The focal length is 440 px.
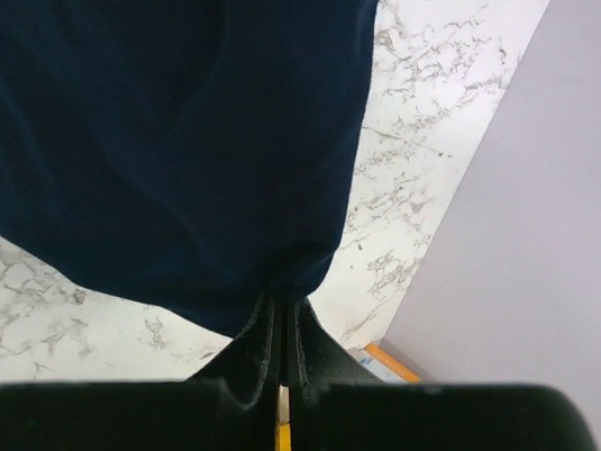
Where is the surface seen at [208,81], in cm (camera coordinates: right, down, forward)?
(-2.3, -3.6, 11.2)

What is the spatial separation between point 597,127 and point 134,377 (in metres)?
0.544

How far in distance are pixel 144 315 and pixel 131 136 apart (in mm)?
233

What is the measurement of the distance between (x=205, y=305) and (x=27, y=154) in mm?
82

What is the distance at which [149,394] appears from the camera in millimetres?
33

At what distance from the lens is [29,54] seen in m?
0.133

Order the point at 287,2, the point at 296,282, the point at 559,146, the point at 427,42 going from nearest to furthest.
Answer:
the point at 287,2
the point at 296,282
the point at 427,42
the point at 559,146

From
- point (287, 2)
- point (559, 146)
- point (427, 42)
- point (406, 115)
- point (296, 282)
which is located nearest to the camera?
point (287, 2)

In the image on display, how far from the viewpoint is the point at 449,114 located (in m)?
0.499

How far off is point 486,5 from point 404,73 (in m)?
0.129

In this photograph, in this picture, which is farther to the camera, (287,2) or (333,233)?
(333,233)

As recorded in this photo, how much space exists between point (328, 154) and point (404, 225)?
448 millimetres

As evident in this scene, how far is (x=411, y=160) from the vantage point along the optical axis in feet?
1.604

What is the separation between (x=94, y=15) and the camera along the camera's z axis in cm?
11.7

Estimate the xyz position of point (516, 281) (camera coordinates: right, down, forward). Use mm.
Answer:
(269, 70, 549)

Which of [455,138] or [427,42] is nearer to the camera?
[427,42]

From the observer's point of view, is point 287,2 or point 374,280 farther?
point 374,280

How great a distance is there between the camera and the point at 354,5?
0.352 feet

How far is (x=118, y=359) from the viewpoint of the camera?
0.331 metres

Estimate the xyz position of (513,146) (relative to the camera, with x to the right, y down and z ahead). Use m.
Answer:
(0.268, -0.099, 0.558)

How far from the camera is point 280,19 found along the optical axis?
0.103m

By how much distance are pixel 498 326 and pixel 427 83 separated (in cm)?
32.1

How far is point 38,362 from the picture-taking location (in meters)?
0.286
